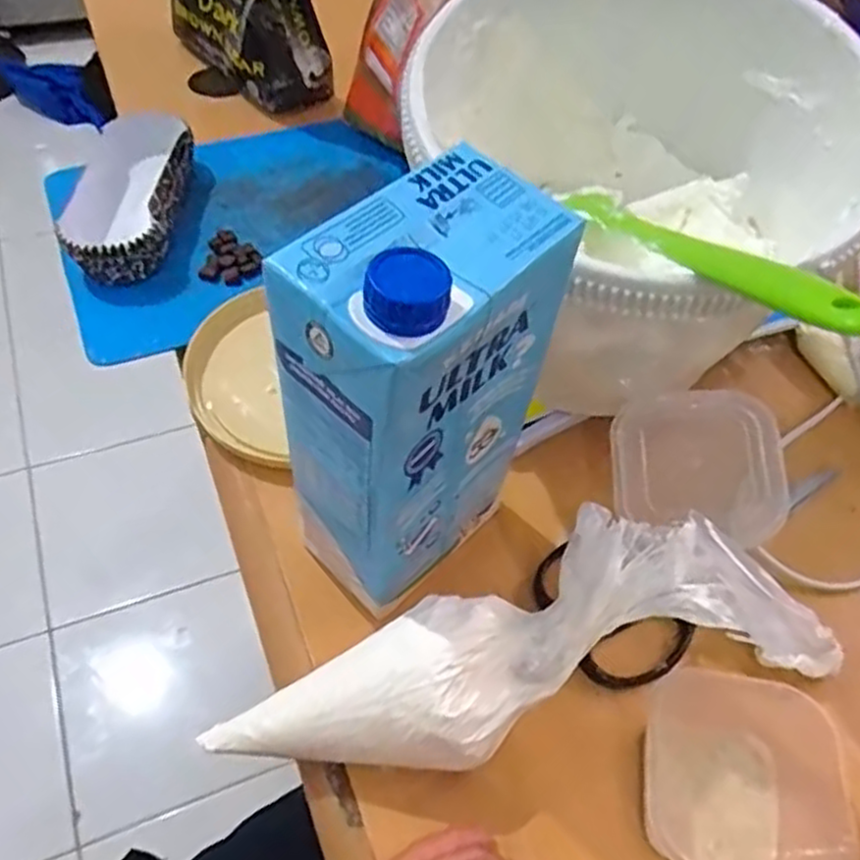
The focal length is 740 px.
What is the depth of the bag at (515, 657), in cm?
30.4
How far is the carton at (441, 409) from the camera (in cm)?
30.3
